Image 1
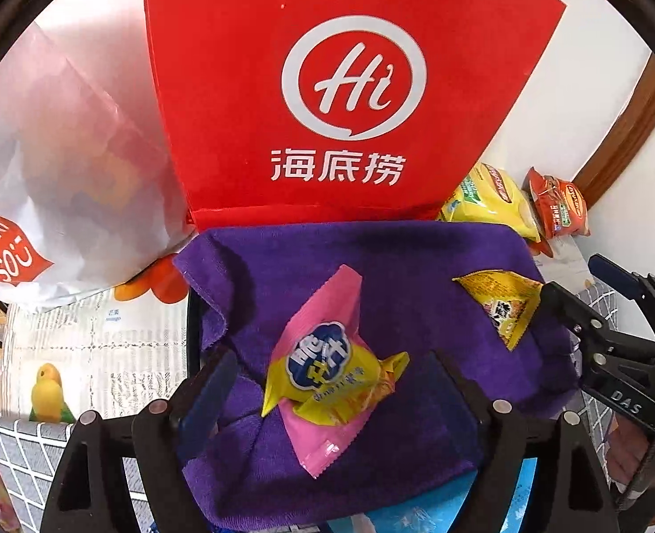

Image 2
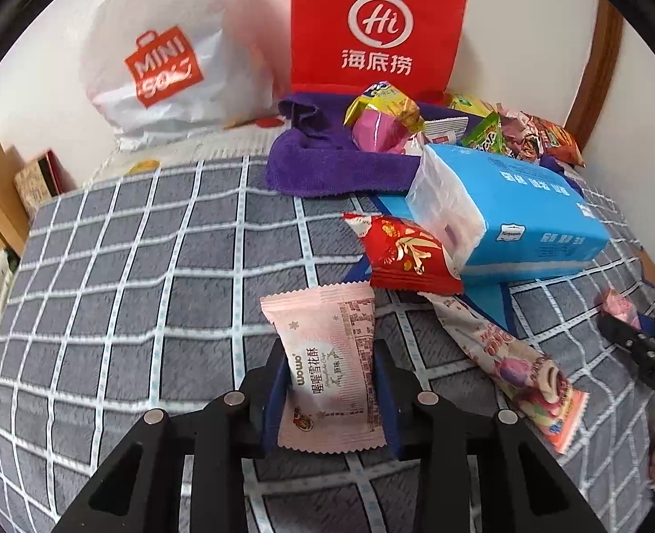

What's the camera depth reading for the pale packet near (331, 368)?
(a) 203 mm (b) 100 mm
b

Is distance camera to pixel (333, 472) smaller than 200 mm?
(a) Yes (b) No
a

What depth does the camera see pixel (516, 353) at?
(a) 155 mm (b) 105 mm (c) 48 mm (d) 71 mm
b

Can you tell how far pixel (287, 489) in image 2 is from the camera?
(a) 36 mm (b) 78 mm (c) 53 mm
b

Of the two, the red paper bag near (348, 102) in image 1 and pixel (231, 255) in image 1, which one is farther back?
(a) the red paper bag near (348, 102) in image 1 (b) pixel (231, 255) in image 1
b

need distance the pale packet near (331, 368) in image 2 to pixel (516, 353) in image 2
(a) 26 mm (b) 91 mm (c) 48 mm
b

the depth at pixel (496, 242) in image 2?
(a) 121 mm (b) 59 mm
a

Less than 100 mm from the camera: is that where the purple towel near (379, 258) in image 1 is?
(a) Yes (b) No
b

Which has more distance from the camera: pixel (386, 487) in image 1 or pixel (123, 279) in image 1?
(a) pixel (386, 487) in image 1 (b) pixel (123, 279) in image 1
b

